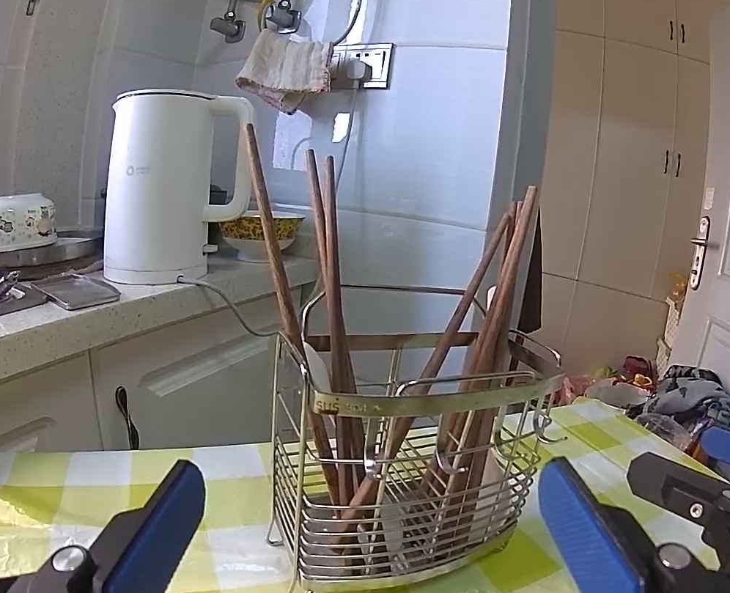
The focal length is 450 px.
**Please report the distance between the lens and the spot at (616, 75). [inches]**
78.7 inches.

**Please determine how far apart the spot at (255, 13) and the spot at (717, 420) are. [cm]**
161.8 centimetres.

